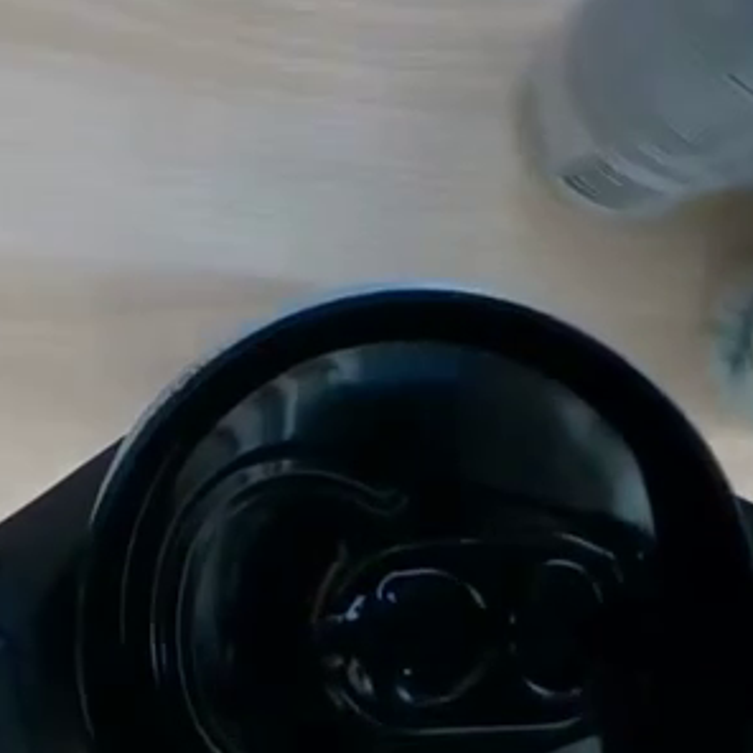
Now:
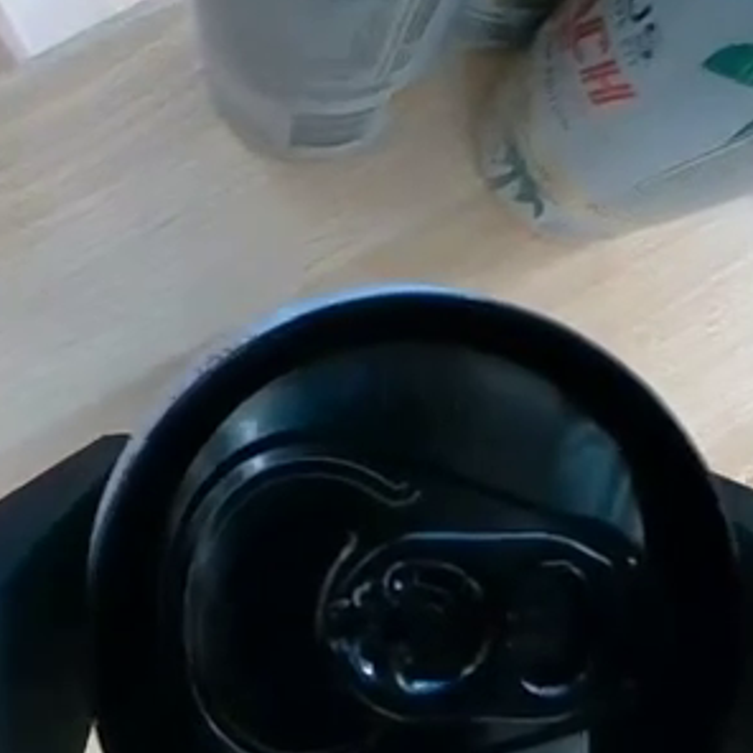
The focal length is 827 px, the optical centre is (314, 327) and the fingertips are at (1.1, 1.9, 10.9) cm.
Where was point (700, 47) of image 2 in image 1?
out of view
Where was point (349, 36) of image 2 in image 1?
[708, 121]
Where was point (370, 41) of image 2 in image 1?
[719, 136]
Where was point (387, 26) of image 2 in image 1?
[748, 132]
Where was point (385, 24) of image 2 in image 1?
[748, 129]
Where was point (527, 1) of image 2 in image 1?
out of view
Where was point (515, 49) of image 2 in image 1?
out of view
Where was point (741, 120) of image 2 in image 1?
out of view
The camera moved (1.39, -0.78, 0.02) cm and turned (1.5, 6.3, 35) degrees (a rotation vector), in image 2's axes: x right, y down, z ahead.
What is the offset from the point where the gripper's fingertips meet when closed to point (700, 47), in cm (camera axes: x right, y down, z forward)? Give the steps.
Match in image 1: out of view, so can't triangulate
Depth by eye ≈ 12.0 cm
Right of the camera = (x − centre x) × depth ÷ focal length = (700 − 314) × 12.0 ÷ 827 = 5.6 cm
Down from the camera = (y − centre y) × depth ÷ focal length = (47 − 327) × 12.0 ÷ 827 = -4.1 cm
From the fingertips = (right, down, depth) − fingertips = (5.6, -4.1, 12.0) − (1.1, 1.9, 10.9) = (4.5, -6.0, 1.1) cm
Would the fingertips close on that exact spot? no
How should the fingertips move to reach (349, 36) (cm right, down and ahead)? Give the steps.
Match in image 1: (708, 121)
Lens distortion: small
Without the rotation = (708, 121) rotated by (-1.5, -6.3, -35) degrees = (432, -5)
Disparity in x = 432 − 349 = 83 px
Pixels from centre = 432 − 314 = 118 px
Depth = (focal length × move right − pixels from centre × move ahead) ÷ disparity = (827 × 1.39 − 118 × 0.02) ÷ 83 = (1149.53 − 2.36) ÷ 83 = 1147.17 ÷ 83 = 13.8 cm
Right of the camera = (x − centre x) × depth ÷ focal length = (349 − 314) × 13.8 ÷ 827 = 0.6 cm
Down from the camera = (y − centre y) × depth ÷ focal length = (36 − 327) × 13.8 ÷ 827 = -4.9 cm
From the fingertips = (right, down, depth) − fingertips = (0.6, -4.9, 13.8) − (1.1, 1.9, 10.9) = (-0.5, -6.8, 2.9) cm
Would the fingertips close on that exact spot? no
